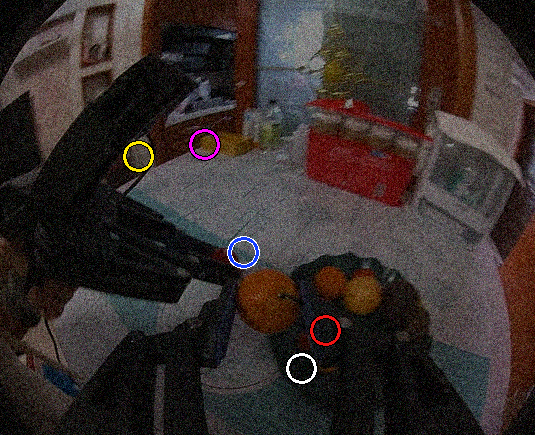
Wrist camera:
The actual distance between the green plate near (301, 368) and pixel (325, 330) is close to 16.3 centimetres.
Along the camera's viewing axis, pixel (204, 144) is 71.8 centimetres out.
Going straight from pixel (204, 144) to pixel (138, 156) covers 108.7 centimetres.
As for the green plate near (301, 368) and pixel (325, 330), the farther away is the green plate near (301, 368).
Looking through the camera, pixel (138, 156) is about 135.9 centimetres away.
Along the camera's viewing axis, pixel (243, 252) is 34.7 centimetres out.
